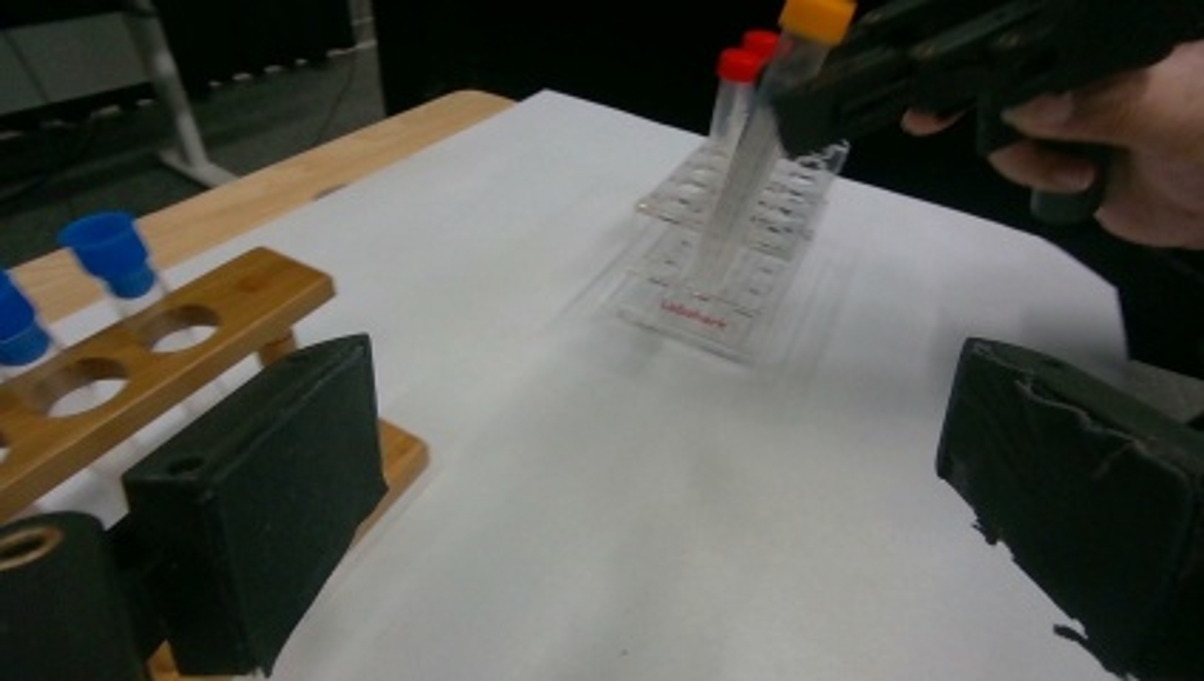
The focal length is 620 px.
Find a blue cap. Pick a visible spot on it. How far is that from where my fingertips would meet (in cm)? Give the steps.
Where the fingertips would meet: at (654, 382), depth ≈ 11.4 cm
Blue cap: at (103, 236), depth ≈ 16.2 cm
Forward = object depth - fingertip depth = 16.2 - 11.4 = 4.8 cm
Right of the fingertips ≈ -14.1 cm
Down from the fingertips ≈ -3.5 cm
Straight-line distance = √(forward² + right² + down²) = √(4.8² + (-14.1)² + (-3.5)²) = 15.3 cm
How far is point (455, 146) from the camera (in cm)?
49.9
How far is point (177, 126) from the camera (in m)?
1.509
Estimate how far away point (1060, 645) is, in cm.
22.7
